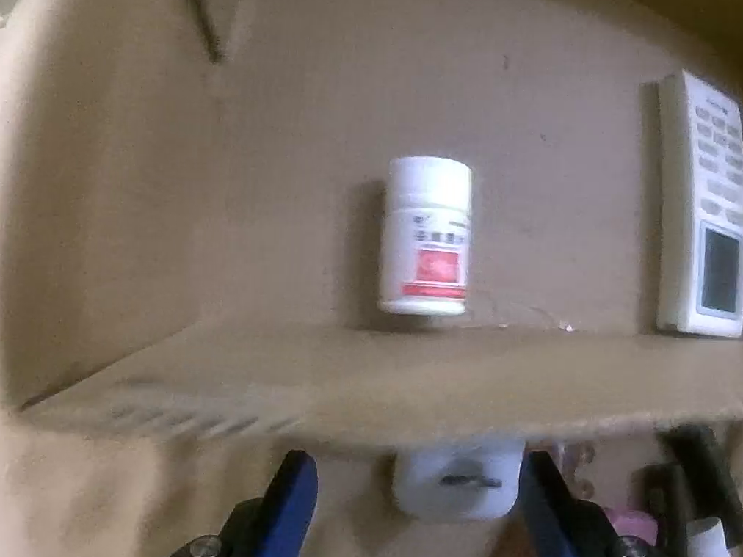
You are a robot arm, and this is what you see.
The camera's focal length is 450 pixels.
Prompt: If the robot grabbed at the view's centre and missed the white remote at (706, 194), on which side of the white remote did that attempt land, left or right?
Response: left

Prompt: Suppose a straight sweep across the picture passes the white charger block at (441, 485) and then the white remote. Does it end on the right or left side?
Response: right

